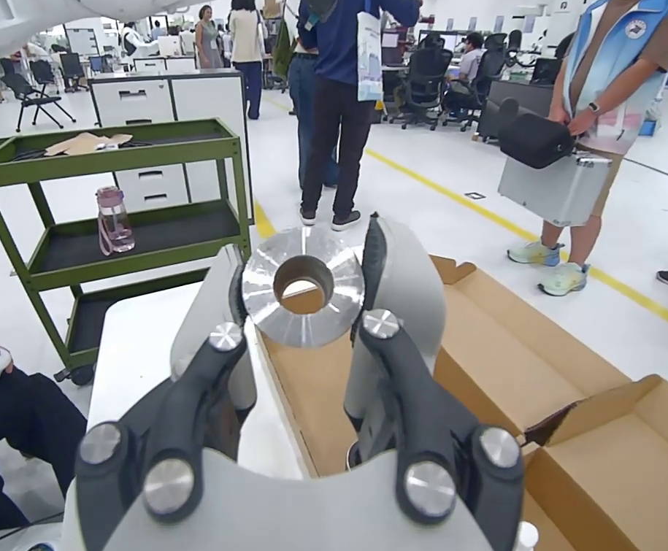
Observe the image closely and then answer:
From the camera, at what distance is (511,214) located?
2.221 metres

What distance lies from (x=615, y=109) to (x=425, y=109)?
3.188 meters

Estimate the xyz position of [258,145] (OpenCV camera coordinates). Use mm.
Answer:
(-785, -1334, 3458)

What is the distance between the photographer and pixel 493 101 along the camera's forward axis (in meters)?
3.231

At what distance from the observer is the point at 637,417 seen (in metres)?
0.446

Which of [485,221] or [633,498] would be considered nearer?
[633,498]

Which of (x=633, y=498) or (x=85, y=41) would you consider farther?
(x=85, y=41)

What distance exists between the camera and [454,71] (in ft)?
12.783

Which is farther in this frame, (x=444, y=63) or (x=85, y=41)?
(x=85, y=41)

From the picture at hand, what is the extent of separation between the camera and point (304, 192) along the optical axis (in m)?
2.055

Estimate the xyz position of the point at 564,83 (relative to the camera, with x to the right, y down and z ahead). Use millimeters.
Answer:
(927, -766, 1330)

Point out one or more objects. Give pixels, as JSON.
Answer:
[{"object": "ring", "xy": [268, 307]}]

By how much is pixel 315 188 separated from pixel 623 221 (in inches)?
78.44

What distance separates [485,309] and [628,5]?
138.2cm

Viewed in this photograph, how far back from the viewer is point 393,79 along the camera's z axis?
401.7 cm

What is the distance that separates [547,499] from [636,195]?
308.2 centimetres

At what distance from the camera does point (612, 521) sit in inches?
12.11

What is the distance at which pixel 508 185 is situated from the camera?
157.3cm
